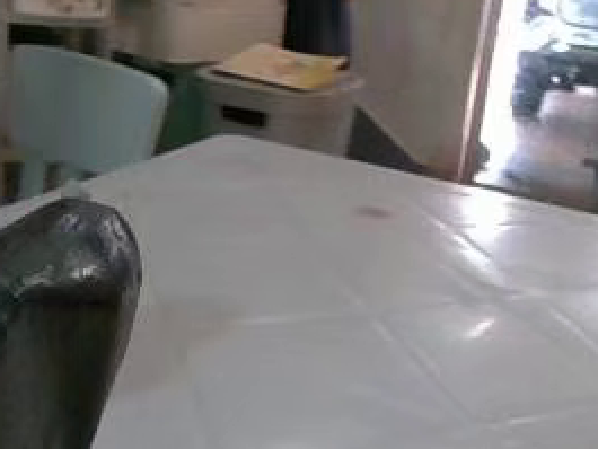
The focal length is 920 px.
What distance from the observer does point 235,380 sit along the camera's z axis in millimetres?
413

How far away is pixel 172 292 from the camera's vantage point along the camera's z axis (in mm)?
496

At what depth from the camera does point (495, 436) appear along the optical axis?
39.3cm

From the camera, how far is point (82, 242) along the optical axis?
9.0cm

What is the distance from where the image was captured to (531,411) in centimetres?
41.6

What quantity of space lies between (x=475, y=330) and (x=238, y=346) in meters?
0.14

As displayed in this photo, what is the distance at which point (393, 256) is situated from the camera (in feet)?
1.95

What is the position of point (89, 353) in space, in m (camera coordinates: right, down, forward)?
(-0.020, 0.012, 0.089)

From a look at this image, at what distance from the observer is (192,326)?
0.46 m

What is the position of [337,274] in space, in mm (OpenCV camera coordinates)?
(23, 29, 554)

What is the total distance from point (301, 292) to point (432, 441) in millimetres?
156

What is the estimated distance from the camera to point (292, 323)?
0.47m

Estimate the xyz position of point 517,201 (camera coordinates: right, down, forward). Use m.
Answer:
(0.184, -0.019, 0.764)

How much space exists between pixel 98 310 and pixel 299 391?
32.7cm

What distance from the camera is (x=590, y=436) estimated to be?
0.40m
